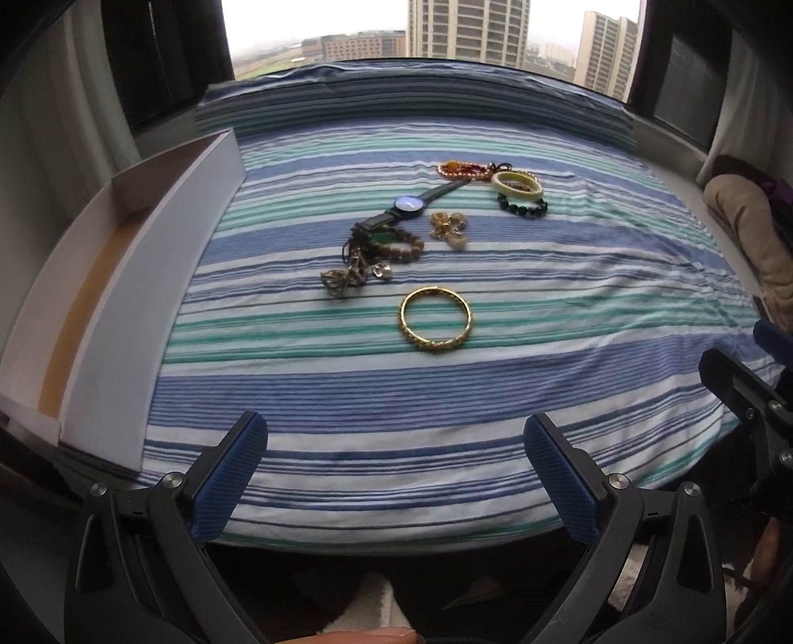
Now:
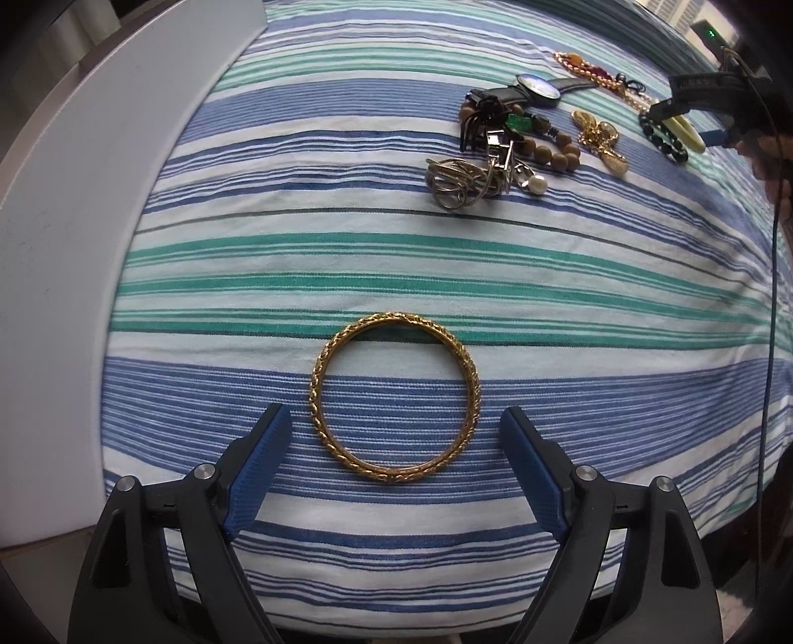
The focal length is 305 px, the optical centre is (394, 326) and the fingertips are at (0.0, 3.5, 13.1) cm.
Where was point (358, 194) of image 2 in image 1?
[293, 294]
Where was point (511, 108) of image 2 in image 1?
[378, 228]
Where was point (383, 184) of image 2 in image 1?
[305, 288]
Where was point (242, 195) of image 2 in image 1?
[237, 297]
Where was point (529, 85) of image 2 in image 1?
[400, 206]
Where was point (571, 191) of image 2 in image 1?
[413, 270]
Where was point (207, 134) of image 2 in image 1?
[216, 260]
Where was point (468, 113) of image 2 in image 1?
[350, 239]
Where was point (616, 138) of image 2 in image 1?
[464, 222]
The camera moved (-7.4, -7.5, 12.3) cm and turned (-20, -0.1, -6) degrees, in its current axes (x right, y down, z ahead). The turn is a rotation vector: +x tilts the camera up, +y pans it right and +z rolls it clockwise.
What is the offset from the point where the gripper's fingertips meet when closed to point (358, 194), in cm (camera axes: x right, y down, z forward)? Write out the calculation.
Same point in image 1: (293, 294)
Lens distortion: too large to triangulate
Depth by eye ~ 13.9 cm
Right of the camera ~ -1.8 cm
Down from the camera ~ -6.5 cm
From the fingertips = (right, down, depth) - fingertips = (-1.8, -6.5, 13.9) - (0.0, 3.5, 13.1) = (-1.8, -10.0, 0.8) cm
Would the fingertips close on that exact spot? no
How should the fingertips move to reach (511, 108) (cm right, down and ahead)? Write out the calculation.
Same point in image 1: (378, 228)
Lens distortion: too large to triangulate
Depth by eye ~ 15.1 cm
Right of the camera ~ 7.7 cm
Down from the camera ~ -14.3 cm
From the fingertips = (right, down, depth) - fingertips = (7.7, -14.3, 15.1) - (0.0, 3.5, 13.1) = (7.7, -17.8, 2.0) cm
Would the fingertips close on that exact spot? no
